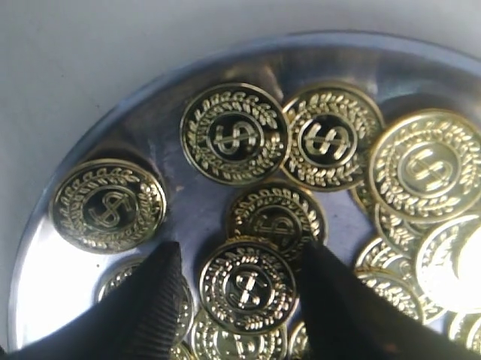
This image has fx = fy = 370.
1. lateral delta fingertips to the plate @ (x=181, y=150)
Just about 2.0 centimeters left.
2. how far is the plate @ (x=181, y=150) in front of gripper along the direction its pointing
0.9 centimeters ahead.
